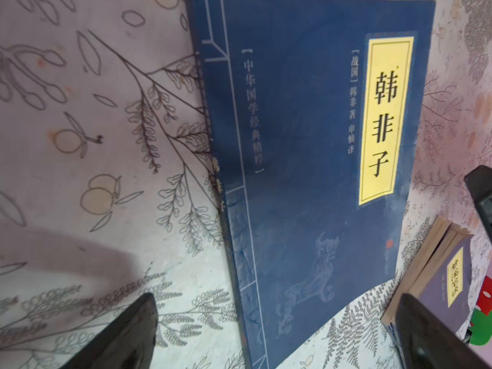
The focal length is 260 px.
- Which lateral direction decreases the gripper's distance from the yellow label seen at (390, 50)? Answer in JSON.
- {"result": "right"}
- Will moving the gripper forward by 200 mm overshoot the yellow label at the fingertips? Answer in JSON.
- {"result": true}
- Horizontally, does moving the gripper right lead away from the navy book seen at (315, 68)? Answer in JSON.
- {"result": false}
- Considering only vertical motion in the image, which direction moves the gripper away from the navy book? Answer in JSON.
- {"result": "down"}
